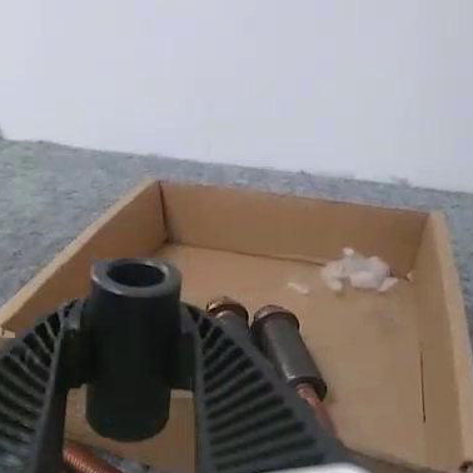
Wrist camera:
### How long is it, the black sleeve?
Roughly 1.5 inches.

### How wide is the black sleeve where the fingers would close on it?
Roughly 0.7 inches.

